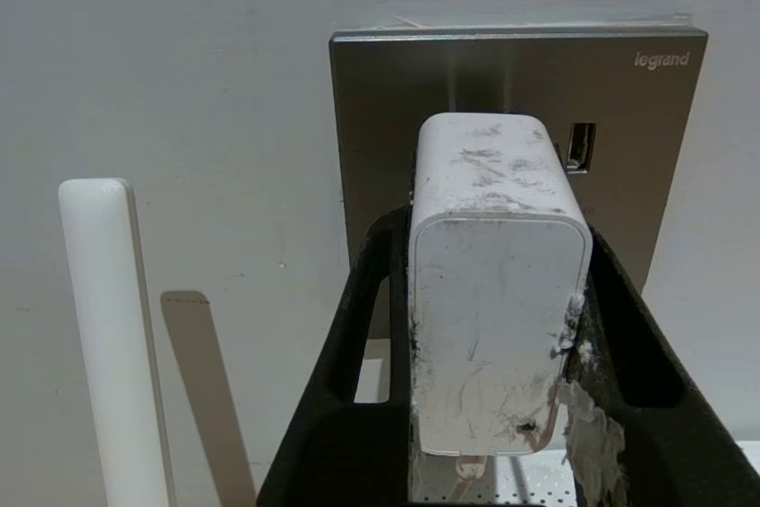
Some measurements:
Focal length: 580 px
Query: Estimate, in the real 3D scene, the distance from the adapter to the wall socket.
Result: My estimate is 6.1 cm.
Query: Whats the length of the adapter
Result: Approximately 7.3 cm.
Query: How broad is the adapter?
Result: About 3.1 cm, judging by the image.
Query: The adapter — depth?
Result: It's about 10.2 cm away.
